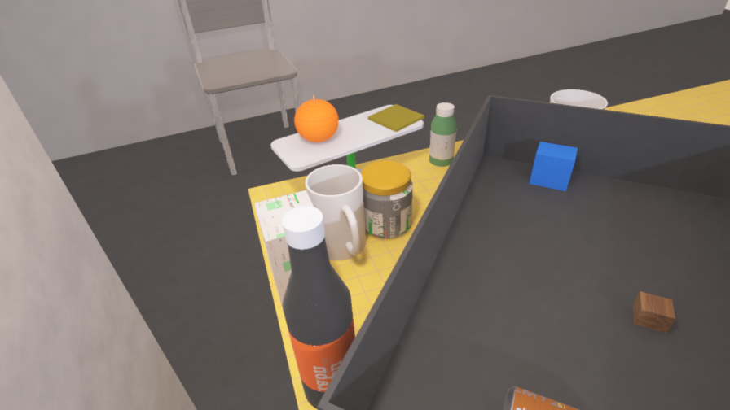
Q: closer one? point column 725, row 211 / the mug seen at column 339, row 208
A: The mug seen at column 339, row 208
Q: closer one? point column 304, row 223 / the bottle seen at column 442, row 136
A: Point column 304, row 223
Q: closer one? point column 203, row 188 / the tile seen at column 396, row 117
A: The tile seen at column 396, row 117
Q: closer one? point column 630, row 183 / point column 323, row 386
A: Point column 323, row 386
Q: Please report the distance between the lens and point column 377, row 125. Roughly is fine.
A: Around 28 inches
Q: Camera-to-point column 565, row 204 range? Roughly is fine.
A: Around 26 inches
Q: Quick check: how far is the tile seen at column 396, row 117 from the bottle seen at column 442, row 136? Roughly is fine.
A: Around 4 inches
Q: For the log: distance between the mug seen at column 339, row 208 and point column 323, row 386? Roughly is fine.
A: Around 9 inches
